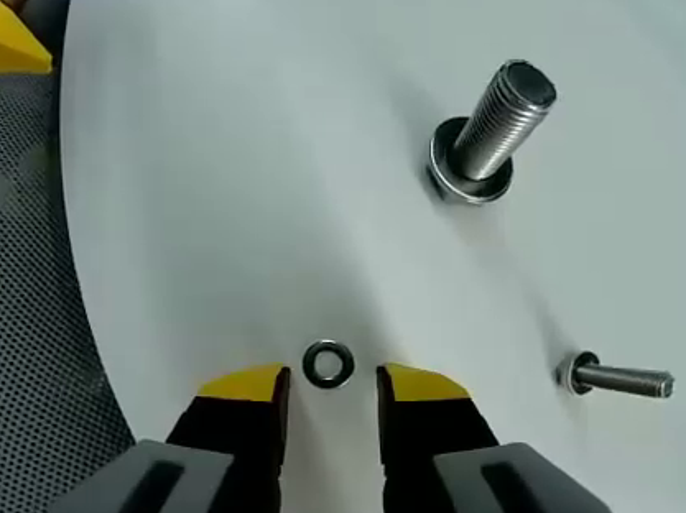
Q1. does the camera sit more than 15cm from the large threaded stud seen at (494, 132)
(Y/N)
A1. N.

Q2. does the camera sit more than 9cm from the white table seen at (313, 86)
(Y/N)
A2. Y.

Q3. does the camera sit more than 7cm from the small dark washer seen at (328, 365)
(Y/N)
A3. Y.

